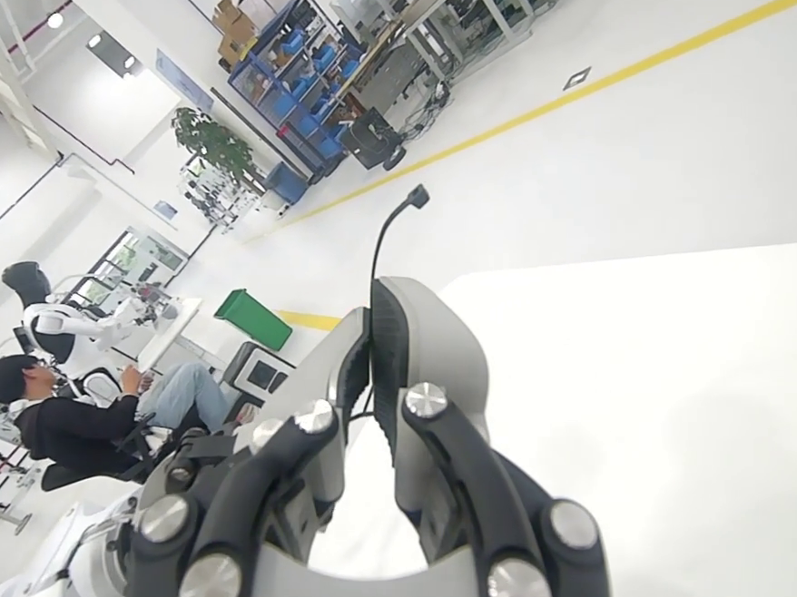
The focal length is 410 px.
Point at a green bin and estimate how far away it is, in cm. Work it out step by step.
Position in the image: (239, 309)
Edge pixels: (224, 300), (288, 337)
Size in pixels = √((288 − 224)² + (337 − 300)²) = 74 px
Physical size ≈ 48.0 cm
Distance from the camera = focal length × physical size ÷ size in pixels = 410 × 48.0 ÷ 74 = 265.9 cm
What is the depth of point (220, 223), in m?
6.228
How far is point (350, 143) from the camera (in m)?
3.873
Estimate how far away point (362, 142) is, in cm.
371.3
